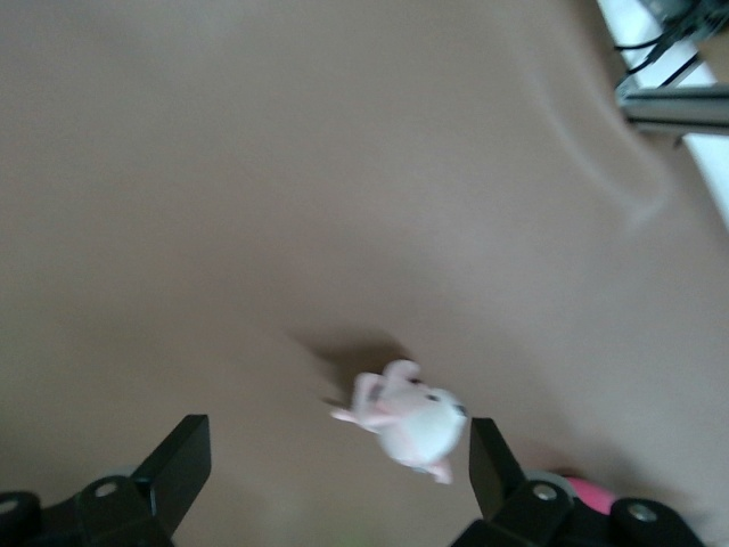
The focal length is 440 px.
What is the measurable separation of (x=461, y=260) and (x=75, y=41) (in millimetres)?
530

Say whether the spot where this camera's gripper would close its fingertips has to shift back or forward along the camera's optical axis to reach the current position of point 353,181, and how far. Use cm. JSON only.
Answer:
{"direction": "forward", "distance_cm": 40.6}

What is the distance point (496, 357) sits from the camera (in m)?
0.701

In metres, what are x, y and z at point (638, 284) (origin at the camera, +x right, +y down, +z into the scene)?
(0.425, 0.009, 0.689)

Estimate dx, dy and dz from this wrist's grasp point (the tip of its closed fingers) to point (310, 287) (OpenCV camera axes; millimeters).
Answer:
(-69, -49, 450)

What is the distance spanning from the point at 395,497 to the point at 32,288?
2.116ft

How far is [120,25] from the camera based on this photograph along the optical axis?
475 millimetres

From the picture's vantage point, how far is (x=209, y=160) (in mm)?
536

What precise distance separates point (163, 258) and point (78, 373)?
0.215 metres

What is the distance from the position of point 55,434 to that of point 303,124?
0.572 m

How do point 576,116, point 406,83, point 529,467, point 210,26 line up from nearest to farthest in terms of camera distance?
point 210,26
point 406,83
point 576,116
point 529,467

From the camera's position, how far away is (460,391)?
714mm

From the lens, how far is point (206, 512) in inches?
28.74

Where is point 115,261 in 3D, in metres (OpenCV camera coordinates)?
(-0.324, -0.022, 0.563)

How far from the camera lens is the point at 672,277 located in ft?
2.272

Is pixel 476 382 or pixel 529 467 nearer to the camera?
pixel 476 382

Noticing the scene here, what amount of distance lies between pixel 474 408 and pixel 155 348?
1.646 ft

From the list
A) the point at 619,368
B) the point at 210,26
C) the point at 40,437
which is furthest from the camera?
the point at 619,368

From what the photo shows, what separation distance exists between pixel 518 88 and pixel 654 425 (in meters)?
0.659

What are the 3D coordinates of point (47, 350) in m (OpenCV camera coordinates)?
(-0.434, 0.097, 0.592)

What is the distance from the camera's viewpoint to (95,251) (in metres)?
0.554

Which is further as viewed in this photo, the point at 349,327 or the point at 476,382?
the point at 476,382

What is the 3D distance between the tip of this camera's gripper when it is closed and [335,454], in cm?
60.5

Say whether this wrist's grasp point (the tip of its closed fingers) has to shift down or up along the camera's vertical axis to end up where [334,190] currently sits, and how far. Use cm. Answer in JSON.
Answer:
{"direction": "up", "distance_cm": 17.5}

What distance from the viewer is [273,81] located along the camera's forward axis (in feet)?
1.689

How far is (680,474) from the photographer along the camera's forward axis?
2.820 ft

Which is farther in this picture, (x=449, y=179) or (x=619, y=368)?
(x=619, y=368)
